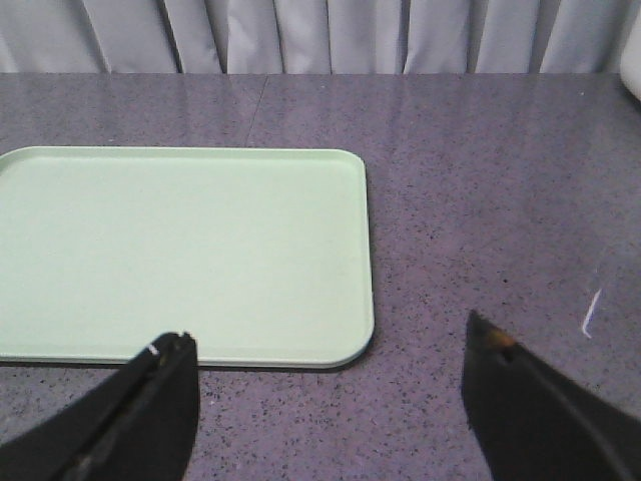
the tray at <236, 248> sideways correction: Left 7.3 cm.
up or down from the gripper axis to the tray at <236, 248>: Down.
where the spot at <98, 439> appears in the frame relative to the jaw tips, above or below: Below.
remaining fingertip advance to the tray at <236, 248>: 28.3 cm.
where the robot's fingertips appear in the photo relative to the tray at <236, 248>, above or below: Below.
